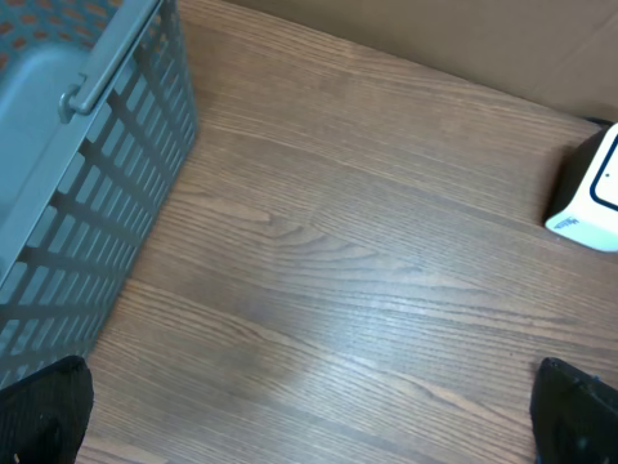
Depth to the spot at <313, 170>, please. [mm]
Around 504 millimeters
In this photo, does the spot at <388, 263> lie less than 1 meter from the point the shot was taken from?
Yes
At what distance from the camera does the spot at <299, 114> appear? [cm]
Around 51.8 centimeters
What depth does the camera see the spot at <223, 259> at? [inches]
Around 18.8 inches
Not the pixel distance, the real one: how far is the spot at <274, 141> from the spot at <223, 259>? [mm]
Around 156 millimeters
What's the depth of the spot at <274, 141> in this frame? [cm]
Around 50.9 centimeters
